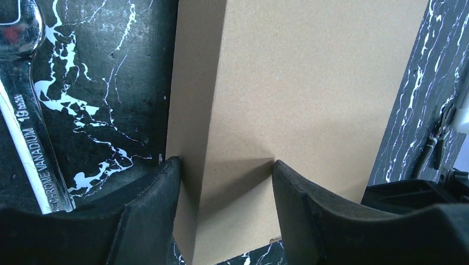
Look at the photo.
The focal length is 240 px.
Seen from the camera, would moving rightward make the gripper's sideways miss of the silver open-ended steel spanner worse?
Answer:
yes
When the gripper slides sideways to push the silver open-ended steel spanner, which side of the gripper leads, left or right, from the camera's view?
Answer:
left
